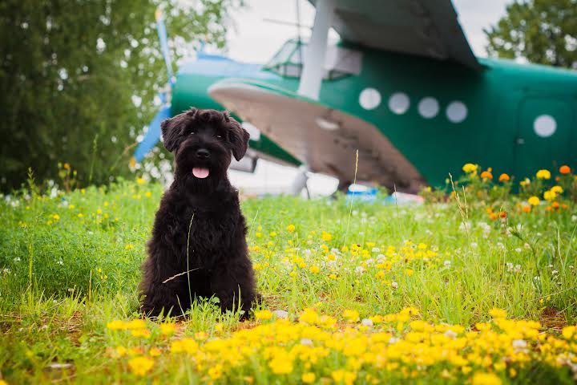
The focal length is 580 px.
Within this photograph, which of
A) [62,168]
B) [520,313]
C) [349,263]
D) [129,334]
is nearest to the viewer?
[129,334]

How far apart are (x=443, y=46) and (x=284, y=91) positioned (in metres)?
2.75

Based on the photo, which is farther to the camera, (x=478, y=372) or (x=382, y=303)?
(x=382, y=303)

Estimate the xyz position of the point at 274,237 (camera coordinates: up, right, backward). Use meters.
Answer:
(-0.39, -0.12, -4.98)

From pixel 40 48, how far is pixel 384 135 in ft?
29.7

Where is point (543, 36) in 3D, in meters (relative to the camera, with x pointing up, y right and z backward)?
(7.55, 12.36, -28.00)

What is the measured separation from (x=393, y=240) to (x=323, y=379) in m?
3.35

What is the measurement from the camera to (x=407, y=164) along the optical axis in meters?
9.98

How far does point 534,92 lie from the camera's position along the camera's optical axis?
371 inches

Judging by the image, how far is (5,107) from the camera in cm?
1333

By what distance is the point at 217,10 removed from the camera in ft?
71.4

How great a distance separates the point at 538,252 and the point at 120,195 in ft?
15.2

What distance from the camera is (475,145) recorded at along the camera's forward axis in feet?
31.9

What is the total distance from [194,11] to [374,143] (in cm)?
1440

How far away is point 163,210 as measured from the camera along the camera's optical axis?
11.1 ft

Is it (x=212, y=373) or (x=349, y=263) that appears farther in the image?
(x=349, y=263)

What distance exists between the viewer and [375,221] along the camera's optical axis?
611cm

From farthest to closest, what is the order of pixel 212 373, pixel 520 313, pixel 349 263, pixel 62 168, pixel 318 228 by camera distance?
1. pixel 62 168
2. pixel 318 228
3. pixel 349 263
4. pixel 520 313
5. pixel 212 373

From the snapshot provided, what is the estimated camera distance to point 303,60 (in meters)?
10.9

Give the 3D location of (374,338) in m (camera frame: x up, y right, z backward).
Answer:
(-0.57, 0.33, -2.25)

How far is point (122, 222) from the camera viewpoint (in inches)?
207

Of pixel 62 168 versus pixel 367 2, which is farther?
pixel 62 168

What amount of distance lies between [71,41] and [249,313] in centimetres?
1283
